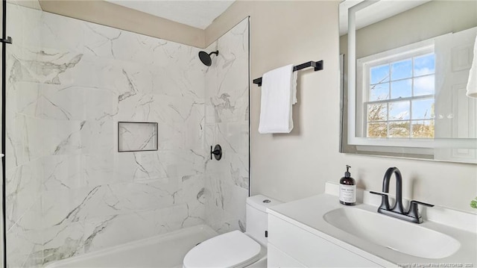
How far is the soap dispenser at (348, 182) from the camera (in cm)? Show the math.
Edge pixels: (347, 164), (347, 205)
Actual span ≈ 18.5 cm
Span in the image = 205 - 164 = 41 px
Focal length ≈ 250 px
Depth = focal length × actual span / span in the image = 250 × 18.5 / 41 = 112.8 cm
